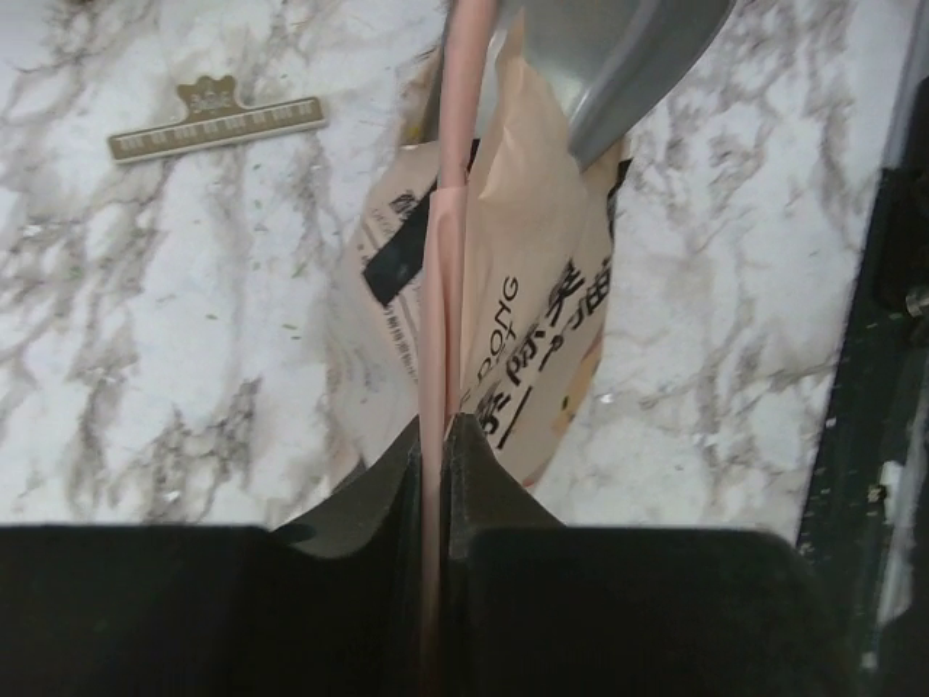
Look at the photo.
- Where does the scoop near (611, 57) sit laterally compared with the fingertips (centimetres)? A rough figure will do.
- 5 centimetres to the right
- What distance along the pointing axis separates the jaws from the scoop near (611, 57) (centimetres)? A rough figure will do.
- 10 centimetres
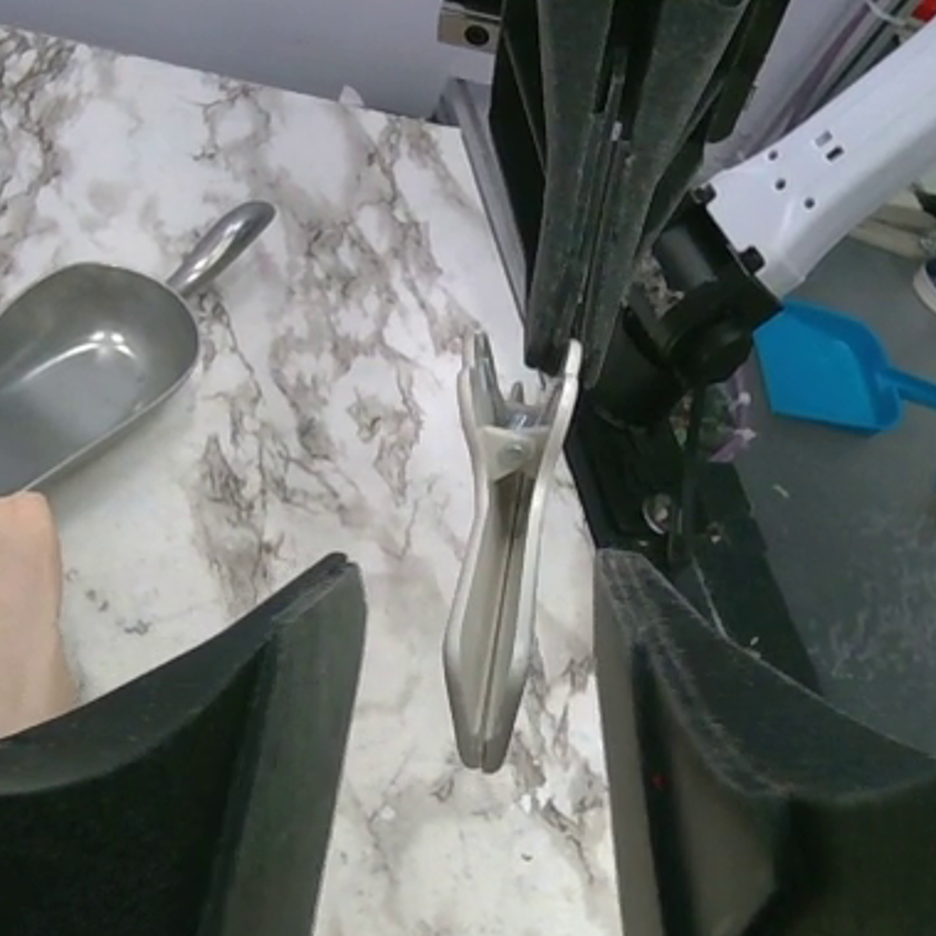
- Where does the grey metal scoop sit laterally compared with the fingertips (centimetres)? A rough figure will do.
- 20 centimetres to the left
- What distance along the pointing axis separates the jaws from the grey metal handle (centimetres)? A rough figure will do.
- 34 centimetres
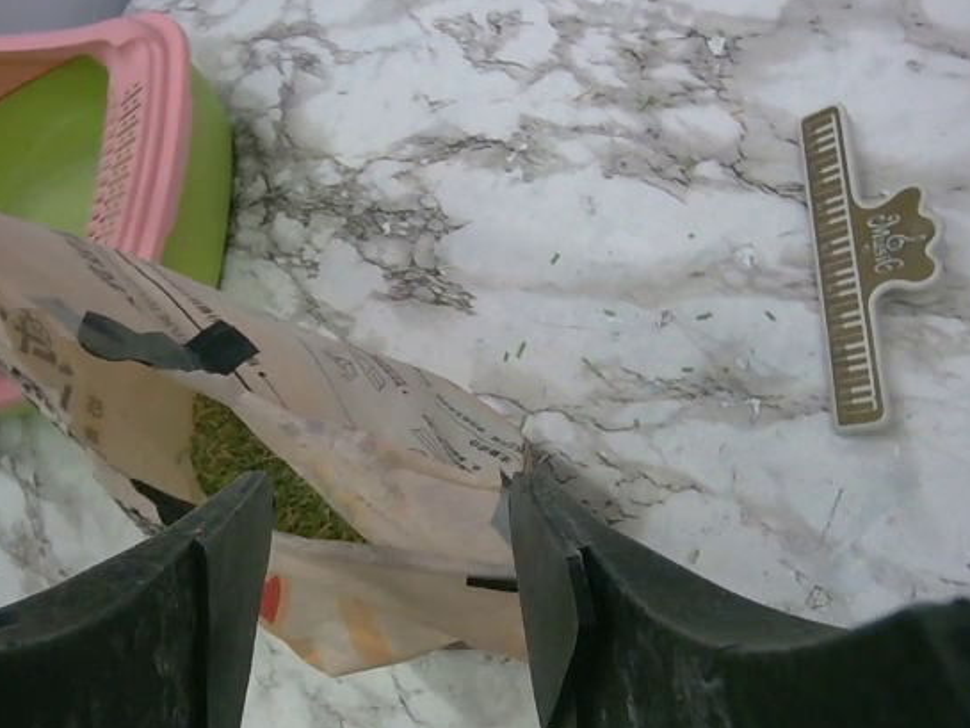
- Where does the brass piano-key strip sit laterally compared with the fingertips (centimetres)? A rough figure will do.
- 19 centimetres to the right
- What distance along the pointing axis separates the jaws from the brass piano-key strip (centimetres)? A rough figure will do.
- 14 centimetres
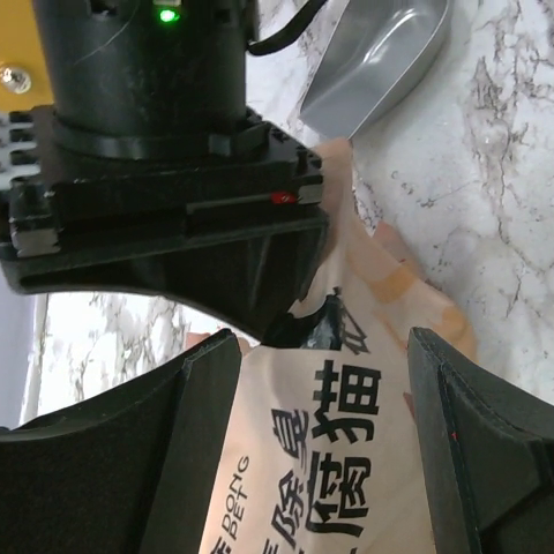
- Where does the grey metal scoop sit laterally compared with the fingertips (centimetres)? A rough figure will do.
- 4 centimetres to the right
- What distance along the pointing axis separates the jaws from the grey metal scoop (centimetres)? A rough figure will do.
- 29 centimetres
